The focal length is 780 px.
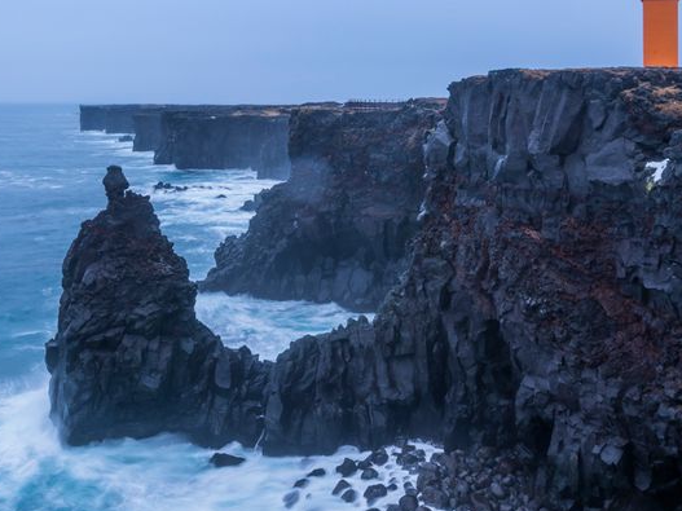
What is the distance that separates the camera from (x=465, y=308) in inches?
1100

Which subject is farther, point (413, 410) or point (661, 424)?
point (413, 410)

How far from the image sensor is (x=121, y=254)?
32133 mm

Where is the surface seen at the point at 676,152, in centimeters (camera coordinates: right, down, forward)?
(888, -273, 2089)

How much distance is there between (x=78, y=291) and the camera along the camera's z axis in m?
31.8

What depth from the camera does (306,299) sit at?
162ft

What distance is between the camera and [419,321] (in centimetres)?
2928

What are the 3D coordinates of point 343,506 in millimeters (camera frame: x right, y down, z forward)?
(85, 8127, 25145)

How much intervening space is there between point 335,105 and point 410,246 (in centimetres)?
4347

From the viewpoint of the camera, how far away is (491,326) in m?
27.2

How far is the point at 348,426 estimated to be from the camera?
29475mm

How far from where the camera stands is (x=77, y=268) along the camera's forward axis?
3292 centimetres

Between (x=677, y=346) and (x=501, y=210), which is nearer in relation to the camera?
(x=677, y=346)

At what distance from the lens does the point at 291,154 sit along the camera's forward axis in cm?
5445

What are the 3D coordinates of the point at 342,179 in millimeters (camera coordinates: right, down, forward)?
(85, -4913, 50812)

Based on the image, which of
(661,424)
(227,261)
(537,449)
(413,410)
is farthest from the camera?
(227,261)

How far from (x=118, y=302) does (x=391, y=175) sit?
2254cm

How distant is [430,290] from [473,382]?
3.93 meters

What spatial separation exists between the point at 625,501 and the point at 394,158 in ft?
102

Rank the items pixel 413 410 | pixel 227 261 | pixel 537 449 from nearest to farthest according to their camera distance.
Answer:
pixel 537 449 < pixel 413 410 < pixel 227 261

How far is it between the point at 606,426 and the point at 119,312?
18.9 m

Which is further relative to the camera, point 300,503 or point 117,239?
point 117,239

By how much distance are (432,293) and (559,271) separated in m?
5.58
